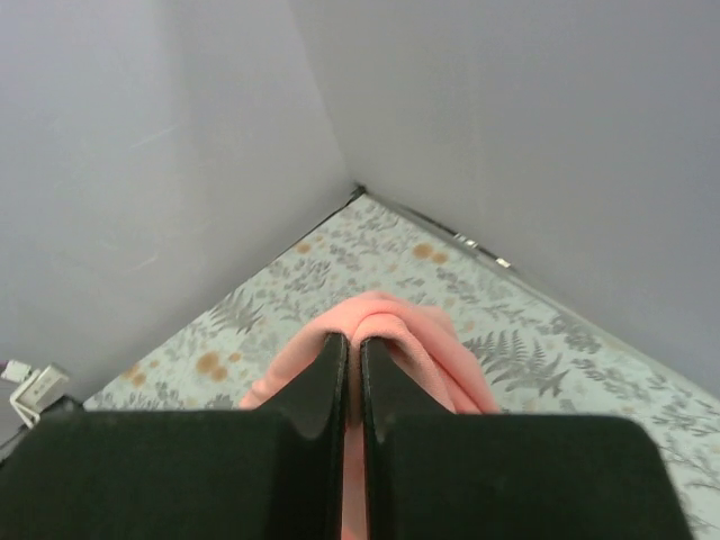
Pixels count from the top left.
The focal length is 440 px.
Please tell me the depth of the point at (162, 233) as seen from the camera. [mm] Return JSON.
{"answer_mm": 810}

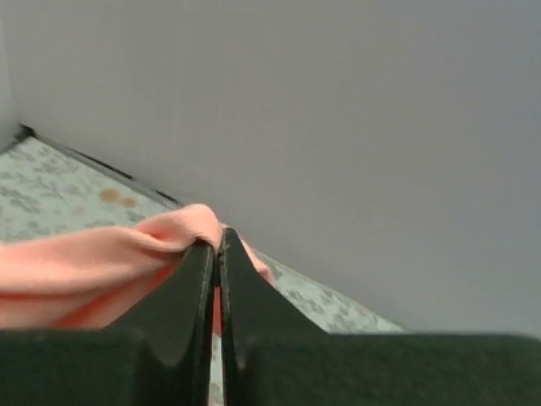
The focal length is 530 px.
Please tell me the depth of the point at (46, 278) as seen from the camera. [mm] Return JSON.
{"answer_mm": 151}

